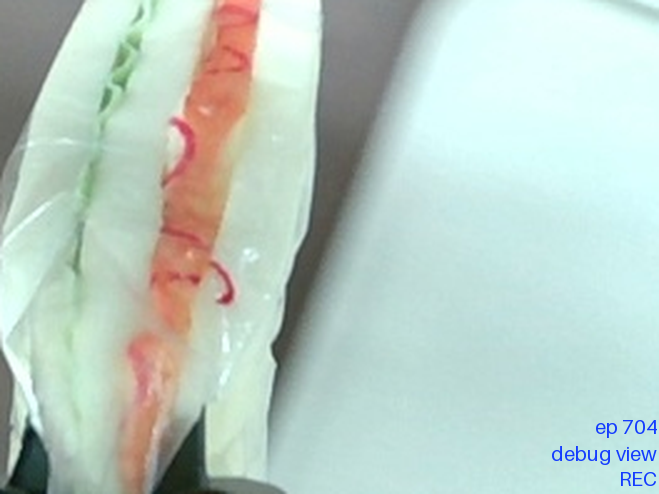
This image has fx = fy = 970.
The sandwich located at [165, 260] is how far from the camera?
14.8cm

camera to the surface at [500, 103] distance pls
32.3cm

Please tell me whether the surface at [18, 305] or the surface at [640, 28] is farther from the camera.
the surface at [640, 28]

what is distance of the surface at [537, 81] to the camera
32.2cm

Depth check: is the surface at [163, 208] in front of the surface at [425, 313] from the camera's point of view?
yes

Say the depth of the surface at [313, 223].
33.0cm

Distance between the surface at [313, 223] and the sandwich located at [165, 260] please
18.3cm

